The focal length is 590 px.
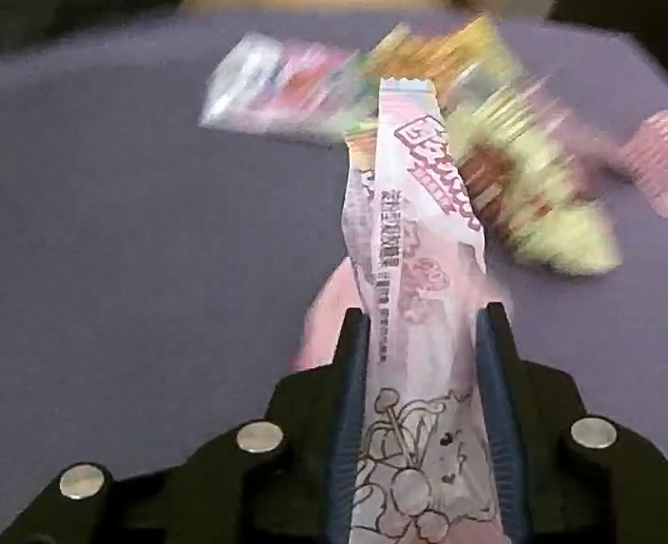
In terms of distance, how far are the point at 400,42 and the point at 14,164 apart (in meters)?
0.20

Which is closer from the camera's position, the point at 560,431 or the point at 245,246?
the point at 560,431

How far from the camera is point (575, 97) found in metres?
0.34

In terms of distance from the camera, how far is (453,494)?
10.9cm

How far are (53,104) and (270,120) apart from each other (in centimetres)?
12.1

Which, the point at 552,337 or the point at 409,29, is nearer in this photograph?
the point at 552,337

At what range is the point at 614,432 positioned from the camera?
76mm

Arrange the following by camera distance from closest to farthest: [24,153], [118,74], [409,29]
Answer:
1. [24,153]
2. [118,74]
3. [409,29]

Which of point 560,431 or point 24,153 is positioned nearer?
point 560,431

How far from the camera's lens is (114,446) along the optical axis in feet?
0.59

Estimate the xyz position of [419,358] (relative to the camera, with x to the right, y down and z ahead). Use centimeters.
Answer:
(1.7, 1.8, 11.6)

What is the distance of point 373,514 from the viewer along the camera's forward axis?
10.5cm

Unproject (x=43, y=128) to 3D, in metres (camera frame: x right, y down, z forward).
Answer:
(-0.153, -0.067, 0.269)

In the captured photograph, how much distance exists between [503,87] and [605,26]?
0.54 metres

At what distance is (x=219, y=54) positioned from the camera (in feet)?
1.05

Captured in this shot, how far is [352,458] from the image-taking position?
9.2cm

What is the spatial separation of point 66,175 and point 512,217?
0.667 ft

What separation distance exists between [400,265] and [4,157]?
227 millimetres

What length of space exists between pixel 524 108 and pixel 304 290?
127mm

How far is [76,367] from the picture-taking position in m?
0.20

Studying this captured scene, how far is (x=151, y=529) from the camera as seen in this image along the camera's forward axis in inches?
2.85

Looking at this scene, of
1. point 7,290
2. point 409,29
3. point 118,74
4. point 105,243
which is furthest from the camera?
point 409,29

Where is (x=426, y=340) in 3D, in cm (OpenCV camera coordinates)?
(1.8, 1.4, 11.8)
